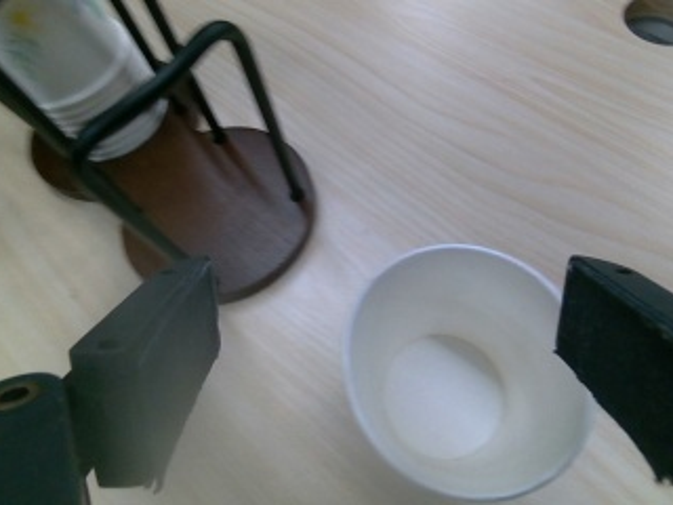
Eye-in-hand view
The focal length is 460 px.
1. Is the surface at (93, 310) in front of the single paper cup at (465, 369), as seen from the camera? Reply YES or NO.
NO
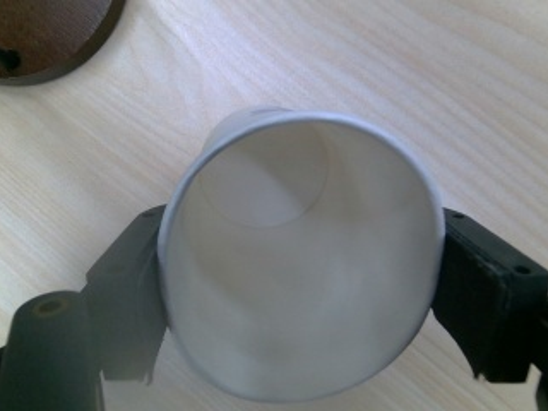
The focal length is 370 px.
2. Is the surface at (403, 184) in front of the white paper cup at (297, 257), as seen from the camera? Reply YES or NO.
YES
